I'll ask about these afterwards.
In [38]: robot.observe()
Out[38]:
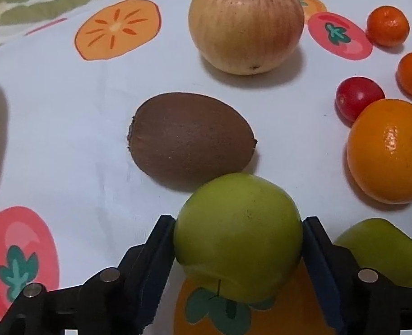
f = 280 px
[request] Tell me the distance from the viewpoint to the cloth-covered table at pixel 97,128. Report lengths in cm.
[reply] Depth: 17.3 centimeters.
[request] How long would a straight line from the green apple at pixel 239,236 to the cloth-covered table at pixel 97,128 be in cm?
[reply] Around 12.4 centimeters.
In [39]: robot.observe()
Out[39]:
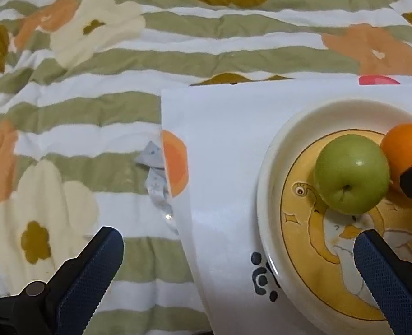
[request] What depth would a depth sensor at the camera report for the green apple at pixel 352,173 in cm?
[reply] Close to 15.2 centimeters.
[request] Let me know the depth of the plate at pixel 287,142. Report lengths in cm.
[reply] I'd say 18.8 centimeters.
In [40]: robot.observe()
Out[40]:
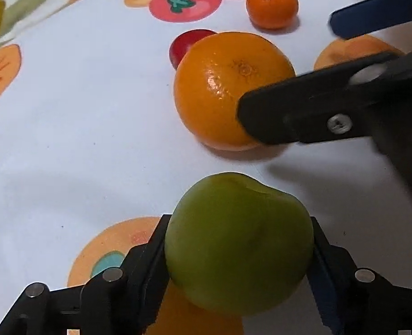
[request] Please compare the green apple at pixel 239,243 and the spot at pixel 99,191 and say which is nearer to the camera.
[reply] It looks like the green apple at pixel 239,243 is nearer.
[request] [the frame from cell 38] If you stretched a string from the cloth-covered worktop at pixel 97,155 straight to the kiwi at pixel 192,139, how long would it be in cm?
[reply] Best guess: 7.2 centimeters.
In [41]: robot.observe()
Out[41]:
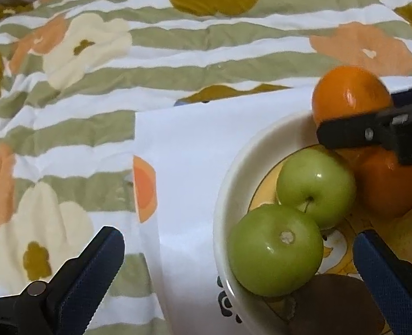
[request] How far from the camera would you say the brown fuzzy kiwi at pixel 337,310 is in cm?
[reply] 12.6 centimeters.
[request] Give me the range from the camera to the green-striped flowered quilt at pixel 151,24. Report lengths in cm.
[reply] 62.6 centimeters or so.
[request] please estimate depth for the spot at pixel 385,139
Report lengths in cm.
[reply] I'd estimate 11.2 centimeters.
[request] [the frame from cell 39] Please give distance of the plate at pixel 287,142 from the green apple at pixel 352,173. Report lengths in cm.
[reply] About 5.3 centimeters.
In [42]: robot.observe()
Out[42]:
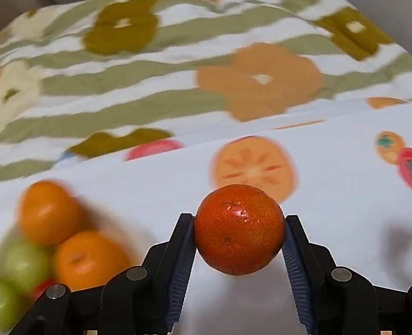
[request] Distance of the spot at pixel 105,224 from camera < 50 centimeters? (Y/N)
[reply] Y.
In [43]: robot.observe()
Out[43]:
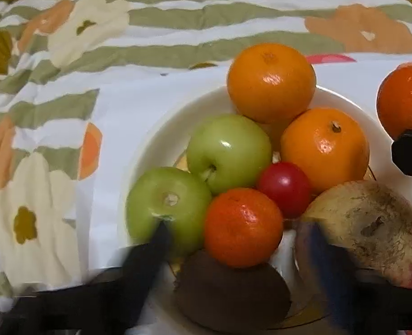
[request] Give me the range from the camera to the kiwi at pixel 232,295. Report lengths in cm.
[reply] The camera is 13.3 centimeters from the kiwi at pixel 232,295.
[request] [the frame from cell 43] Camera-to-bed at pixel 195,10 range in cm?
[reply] 60.5 centimeters from the camera.
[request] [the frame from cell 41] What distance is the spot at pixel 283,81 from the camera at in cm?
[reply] 51.8 centimeters.
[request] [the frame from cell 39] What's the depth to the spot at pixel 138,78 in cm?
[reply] Somewhere near 52.7 centimeters.
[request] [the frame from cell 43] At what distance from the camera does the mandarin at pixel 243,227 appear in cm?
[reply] Close to 12.6 centimeters.
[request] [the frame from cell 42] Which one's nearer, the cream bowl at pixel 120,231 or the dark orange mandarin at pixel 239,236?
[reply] Going with the dark orange mandarin.
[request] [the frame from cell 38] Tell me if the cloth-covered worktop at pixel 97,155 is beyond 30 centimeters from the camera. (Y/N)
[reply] N.
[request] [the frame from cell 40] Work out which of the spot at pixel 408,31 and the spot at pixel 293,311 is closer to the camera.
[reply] The spot at pixel 293,311.
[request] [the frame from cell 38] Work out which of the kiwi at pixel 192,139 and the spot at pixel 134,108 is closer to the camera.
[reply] That would be the kiwi at pixel 192,139.
